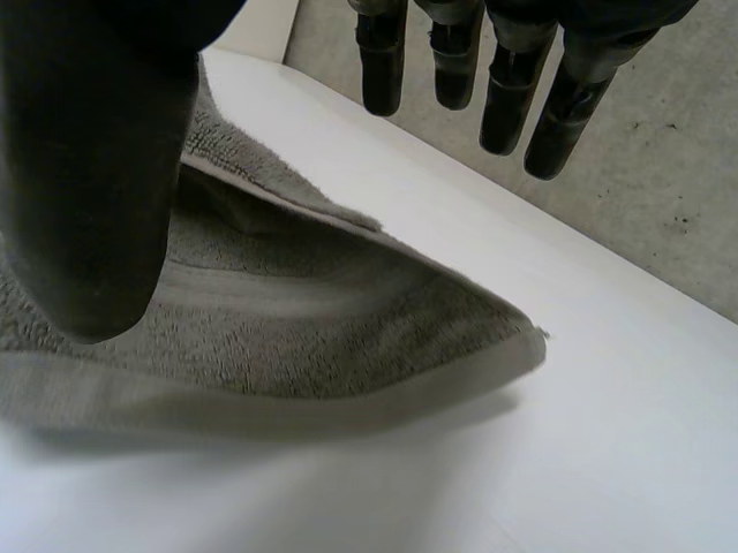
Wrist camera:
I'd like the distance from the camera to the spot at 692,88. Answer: Approximately 21.1 in
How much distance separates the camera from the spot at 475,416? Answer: Approximately 9.8 in
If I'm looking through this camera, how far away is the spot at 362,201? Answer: Approximately 18.1 in
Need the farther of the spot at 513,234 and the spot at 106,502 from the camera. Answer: The spot at 513,234
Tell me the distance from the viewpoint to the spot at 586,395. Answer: Approximately 12.1 in
